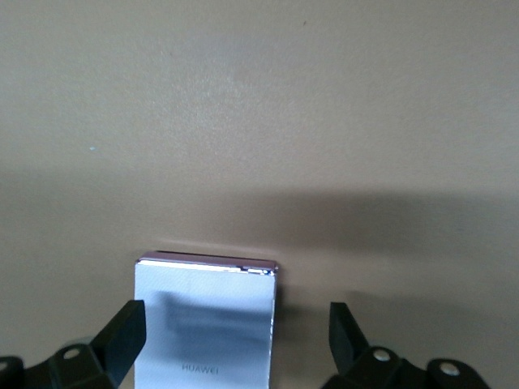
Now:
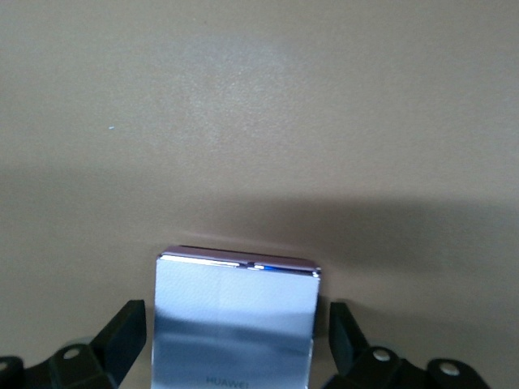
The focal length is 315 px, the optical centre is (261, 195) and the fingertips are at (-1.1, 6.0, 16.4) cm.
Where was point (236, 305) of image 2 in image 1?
[205, 302]
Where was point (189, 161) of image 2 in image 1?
[174, 164]
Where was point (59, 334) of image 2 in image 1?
[53, 334]
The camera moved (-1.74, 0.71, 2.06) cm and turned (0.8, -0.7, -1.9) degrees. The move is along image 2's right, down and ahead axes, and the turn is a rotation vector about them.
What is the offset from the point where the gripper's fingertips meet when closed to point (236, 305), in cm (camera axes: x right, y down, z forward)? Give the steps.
In image 1: (205, 302)
Lens distortion: small
Without the rotation = (205, 302) rotated by (-0.8, 0.7, 1.9) degrees = (205, 305)
Parallax in x = 205 - 236 = -31 px
Pixels from centre = 205 - 261 = -56 px
Depth = (focal length × move right - pixels from centre × move ahead) / parallax = (315 × (-1.74) - (-56) × 2.06) / (-31) = (-548.1 - (-115.36)) / (-31) = -432.74 / (-31) = 14.0 cm
Right of the camera = (x - centre x) × depth / focal length = (236 - 261) × 14.0 / 315 = -1.1 cm
Down from the camera = (y - centre y) × depth / focal length = (305 - 195) × 14.0 / 315 = 4.9 cm
From the fingertips = (right, down, depth) - fingertips = (-1.1, 4.9, 14.0) - (-1.1, 6.0, 16.4) = (0.0, -1.1, -2.4) cm
Would the fingertips close on that exact spot? maybe
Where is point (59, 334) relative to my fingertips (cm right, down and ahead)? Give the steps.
In image 1: (53, 334)
Lens distortion: small
Without the rotation = (53, 334) rotated by (-0.8, 0.7, 1.9) degrees = (53, 331)
Parallax in x = 53 - 59 = -6 px, too small to triangulate
Depth ≈ 17.0 cm
Right of the camera ≈ -11.1 cm
Down from the camera ≈ 7.6 cm
From the fingertips = (right, down, depth) - fingertips = (-11.1, 7.6, 17.0) - (-1.1, 6.0, 16.4) = (-10.0, 1.6, 0.6) cm
Would the fingertips close on that exact spot? no
